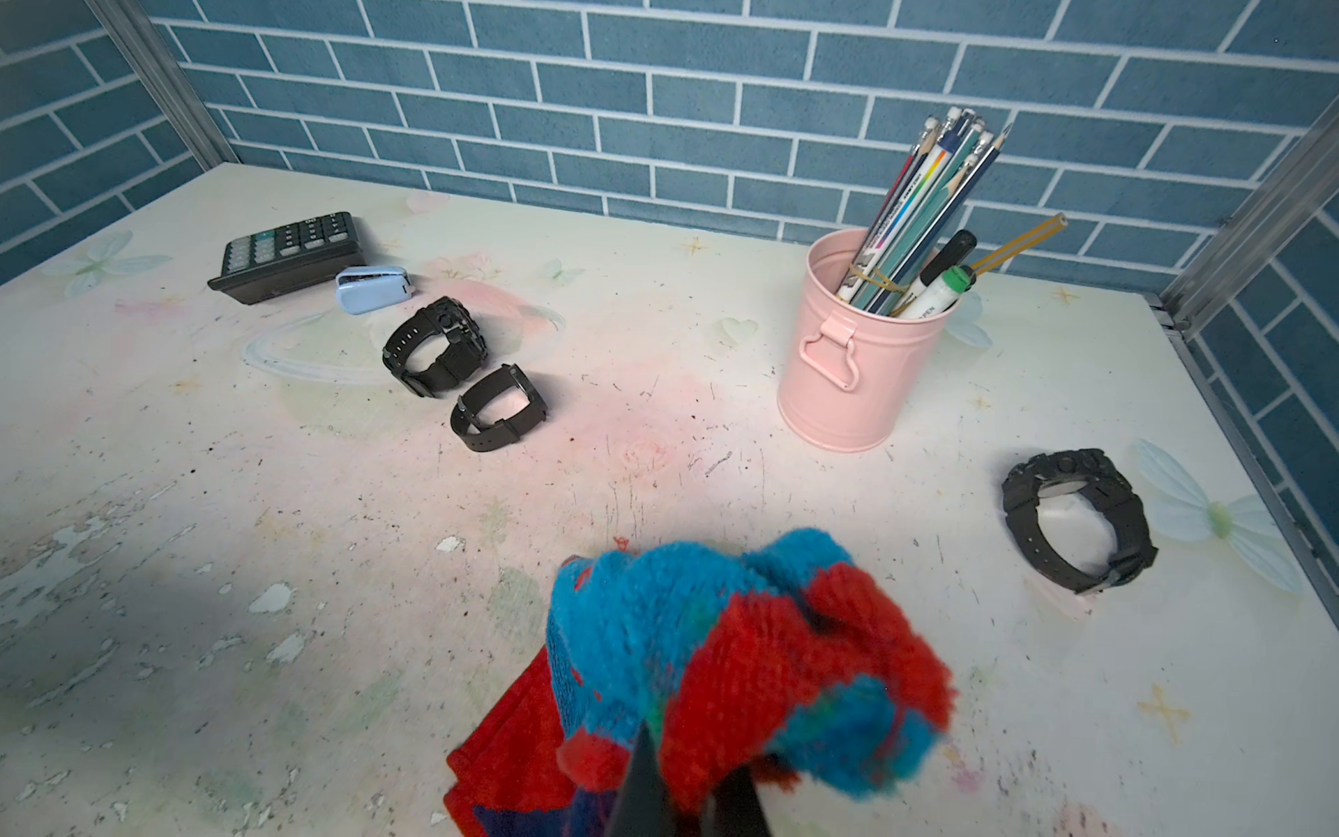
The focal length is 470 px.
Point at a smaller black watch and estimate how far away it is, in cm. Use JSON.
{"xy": [1067, 472], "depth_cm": 29.7}
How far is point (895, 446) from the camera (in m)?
0.365
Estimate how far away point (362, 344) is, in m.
0.422
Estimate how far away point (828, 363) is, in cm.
30.9
